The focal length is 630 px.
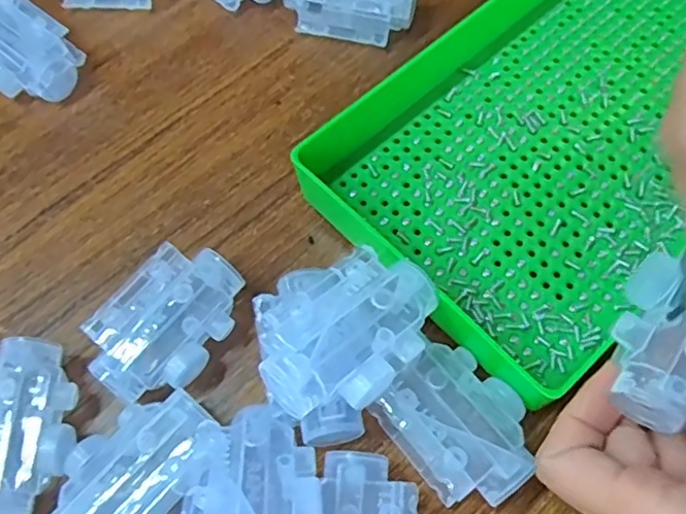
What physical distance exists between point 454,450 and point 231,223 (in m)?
0.149

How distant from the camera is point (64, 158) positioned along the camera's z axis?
32.3cm

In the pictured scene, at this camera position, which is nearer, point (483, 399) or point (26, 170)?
point (483, 399)

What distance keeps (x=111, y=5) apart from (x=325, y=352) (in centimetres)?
26.5

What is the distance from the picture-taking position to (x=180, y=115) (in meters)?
0.333

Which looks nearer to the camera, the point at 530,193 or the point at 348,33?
the point at 530,193

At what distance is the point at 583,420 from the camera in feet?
0.718

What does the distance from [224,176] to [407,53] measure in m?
0.124

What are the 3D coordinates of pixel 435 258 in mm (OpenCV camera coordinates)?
(41, 1, 279)

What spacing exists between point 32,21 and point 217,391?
0.217m

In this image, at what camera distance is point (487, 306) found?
267 millimetres

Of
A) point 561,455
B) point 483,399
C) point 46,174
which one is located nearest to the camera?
point 561,455

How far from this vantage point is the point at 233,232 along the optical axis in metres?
0.301

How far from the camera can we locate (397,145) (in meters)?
0.307

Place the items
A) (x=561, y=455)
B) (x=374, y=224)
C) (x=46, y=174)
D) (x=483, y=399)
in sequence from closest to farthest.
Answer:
(x=561, y=455)
(x=483, y=399)
(x=374, y=224)
(x=46, y=174)

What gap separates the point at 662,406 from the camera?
0.657ft

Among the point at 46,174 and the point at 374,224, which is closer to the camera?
the point at 374,224

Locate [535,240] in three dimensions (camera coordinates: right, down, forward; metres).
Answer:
(0.085, -0.007, 0.281)

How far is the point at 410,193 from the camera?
0.965ft

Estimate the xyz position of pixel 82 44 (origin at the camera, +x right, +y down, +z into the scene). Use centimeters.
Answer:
(-14.6, -11.9, 35.5)

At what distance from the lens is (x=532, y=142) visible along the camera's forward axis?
302 millimetres

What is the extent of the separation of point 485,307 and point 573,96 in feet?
0.396

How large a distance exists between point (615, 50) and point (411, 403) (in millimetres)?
212
